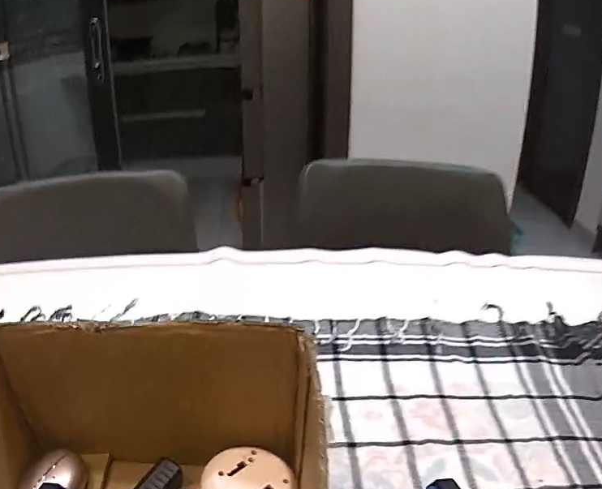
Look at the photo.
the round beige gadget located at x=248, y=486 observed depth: 0.31m
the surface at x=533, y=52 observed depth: 1.43m
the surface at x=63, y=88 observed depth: 1.46m
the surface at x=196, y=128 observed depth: 3.30m
